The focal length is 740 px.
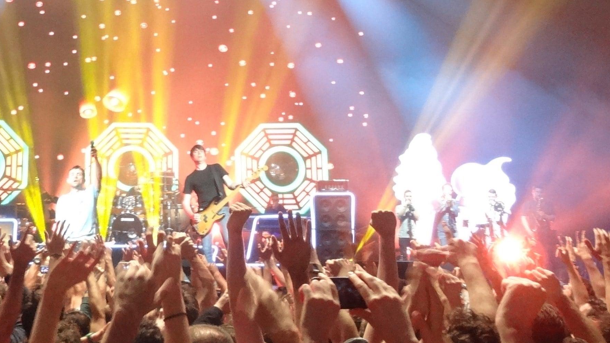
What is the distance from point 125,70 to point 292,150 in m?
3.25

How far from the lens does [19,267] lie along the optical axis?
2486 millimetres

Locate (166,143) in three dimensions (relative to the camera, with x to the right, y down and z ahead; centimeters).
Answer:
(-241, -48, 1271)

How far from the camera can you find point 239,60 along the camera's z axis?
13.1 metres

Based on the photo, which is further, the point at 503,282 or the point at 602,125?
the point at 602,125

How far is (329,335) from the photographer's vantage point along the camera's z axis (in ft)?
6.71

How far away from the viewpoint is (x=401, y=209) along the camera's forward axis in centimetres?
1184

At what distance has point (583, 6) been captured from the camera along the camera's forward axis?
12398 mm

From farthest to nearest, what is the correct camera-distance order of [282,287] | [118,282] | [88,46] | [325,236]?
[88,46] → [325,236] → [282,287] → [118,282]

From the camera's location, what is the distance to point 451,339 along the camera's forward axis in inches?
109

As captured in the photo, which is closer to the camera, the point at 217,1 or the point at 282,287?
the point at 282,287

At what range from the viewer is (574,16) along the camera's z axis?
41.0 feet

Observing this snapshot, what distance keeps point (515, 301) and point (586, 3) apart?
11269 millimetres

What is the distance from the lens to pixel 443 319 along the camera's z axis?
293cm

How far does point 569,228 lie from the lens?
12817mm

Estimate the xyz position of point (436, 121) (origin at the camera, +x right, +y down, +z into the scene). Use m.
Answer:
(2.17, -0.84, 13.34)

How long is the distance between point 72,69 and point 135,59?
1114mm

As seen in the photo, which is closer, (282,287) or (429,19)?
(282,287)

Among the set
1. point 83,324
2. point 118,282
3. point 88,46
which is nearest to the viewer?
point 118,282

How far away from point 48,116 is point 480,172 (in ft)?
24.3

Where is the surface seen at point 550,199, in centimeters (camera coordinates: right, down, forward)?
(385, 46, 1281)

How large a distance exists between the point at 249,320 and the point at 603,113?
35.7 ft

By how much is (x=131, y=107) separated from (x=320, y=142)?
3367 mm
